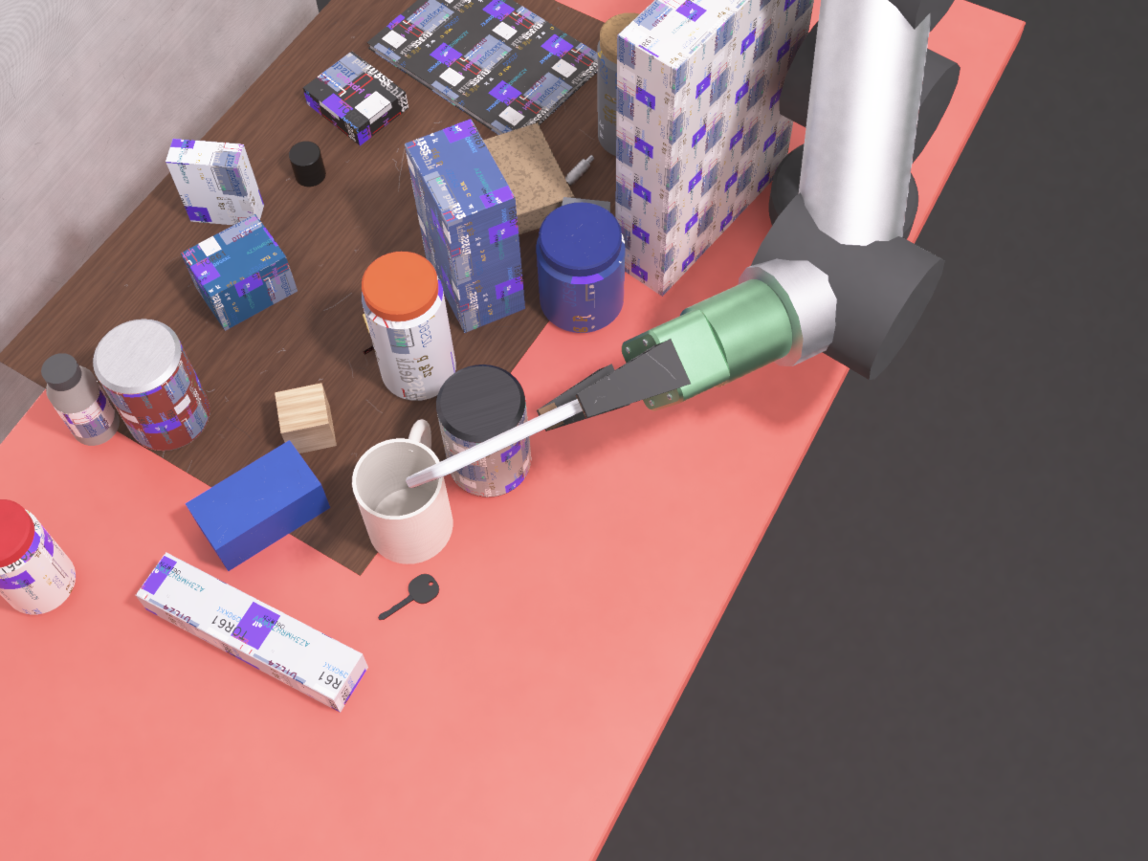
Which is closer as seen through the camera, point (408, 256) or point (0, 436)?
point (408, 256)

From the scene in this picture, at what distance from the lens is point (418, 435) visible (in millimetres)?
1207

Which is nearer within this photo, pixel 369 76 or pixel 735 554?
pixel 735 554

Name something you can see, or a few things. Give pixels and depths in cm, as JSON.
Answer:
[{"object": "jar", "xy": [408, 324], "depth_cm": 120.1}, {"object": "bottle", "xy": [79, 400], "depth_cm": 123.6}]

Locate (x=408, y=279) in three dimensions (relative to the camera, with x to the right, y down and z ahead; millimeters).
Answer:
(-138, -125, 1201)

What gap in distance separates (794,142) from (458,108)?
34.3cm

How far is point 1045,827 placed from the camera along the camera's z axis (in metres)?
2.054

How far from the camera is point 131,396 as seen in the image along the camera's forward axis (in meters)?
1.203

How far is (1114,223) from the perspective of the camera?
2554 mm

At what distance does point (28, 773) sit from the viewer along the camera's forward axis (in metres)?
1.157

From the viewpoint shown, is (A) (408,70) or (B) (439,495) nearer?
(B) (439,495)

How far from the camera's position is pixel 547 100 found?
146.8 centimetres

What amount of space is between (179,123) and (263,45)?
0.639ft

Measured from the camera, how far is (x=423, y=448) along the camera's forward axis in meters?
1.188

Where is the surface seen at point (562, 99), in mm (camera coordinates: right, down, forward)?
(-11, -340, 1476)

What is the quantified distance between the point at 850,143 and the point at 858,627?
4.190 ft

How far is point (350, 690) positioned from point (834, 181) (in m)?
0.556

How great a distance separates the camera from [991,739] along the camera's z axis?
2.116m
